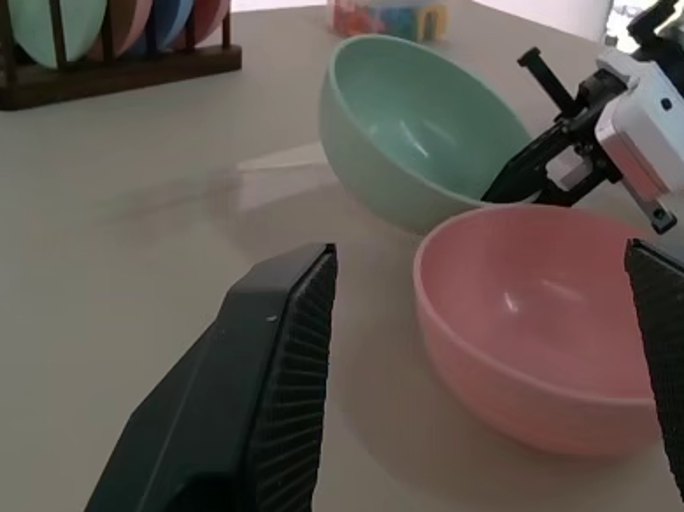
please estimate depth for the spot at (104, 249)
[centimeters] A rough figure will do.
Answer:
Roughly 39 cm.
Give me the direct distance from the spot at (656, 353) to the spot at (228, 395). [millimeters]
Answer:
approx 58 mm
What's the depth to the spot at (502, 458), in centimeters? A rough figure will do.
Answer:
The spot at (502, 458) sits about 27 cm away.
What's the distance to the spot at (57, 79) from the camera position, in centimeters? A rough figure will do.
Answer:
58 cm from the camera.
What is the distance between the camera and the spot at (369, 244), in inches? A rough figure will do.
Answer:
It's 16 in away.
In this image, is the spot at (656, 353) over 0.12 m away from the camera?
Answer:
No
